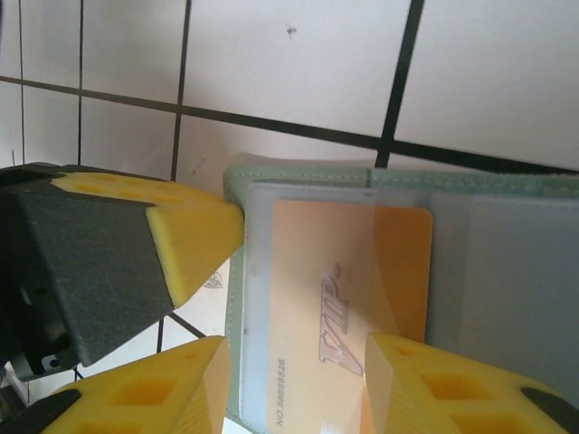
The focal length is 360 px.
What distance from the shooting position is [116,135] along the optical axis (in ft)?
0.640

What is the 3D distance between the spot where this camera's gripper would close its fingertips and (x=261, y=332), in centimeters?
4.4

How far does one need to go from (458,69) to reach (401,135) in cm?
2.1

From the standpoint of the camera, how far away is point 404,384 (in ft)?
0.211

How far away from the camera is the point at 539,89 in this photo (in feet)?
0.264

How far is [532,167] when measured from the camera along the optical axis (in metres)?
0.083

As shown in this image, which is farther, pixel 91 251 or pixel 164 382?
pixel 91 251

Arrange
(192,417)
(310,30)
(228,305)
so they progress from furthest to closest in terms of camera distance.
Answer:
1. (228,305)
2. (310,30)
3. (192,417)

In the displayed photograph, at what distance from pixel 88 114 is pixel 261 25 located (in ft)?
0.463

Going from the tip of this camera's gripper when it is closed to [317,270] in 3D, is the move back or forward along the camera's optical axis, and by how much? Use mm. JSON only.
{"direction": "forward", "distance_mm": 21}

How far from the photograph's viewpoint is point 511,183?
8.4cm

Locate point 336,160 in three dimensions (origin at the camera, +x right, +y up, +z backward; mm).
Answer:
(15, 19, -114)

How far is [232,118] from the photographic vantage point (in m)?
0.140

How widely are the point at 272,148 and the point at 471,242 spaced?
7.3cm

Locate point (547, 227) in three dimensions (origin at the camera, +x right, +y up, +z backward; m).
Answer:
(0.058, -0.001, -0.079)

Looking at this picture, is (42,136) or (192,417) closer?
(192,417)

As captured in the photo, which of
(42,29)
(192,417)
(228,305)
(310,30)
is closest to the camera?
(192,417)

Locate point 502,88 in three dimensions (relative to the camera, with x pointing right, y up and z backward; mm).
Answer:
(51, 32, -85)

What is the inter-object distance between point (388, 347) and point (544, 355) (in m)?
0.035

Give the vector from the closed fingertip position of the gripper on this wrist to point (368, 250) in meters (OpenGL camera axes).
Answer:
(0.021, 0.026, -0.010)

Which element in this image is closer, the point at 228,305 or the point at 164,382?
the point at 164,382

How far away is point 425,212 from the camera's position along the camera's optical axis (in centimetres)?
9.3

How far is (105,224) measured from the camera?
0.336ft

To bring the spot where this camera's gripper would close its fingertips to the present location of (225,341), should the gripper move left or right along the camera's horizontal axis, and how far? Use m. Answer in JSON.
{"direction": "left", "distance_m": 0.018}

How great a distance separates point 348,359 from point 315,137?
7.1 centimetres

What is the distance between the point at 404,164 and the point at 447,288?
3.6cm

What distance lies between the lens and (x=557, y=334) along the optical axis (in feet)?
0.255
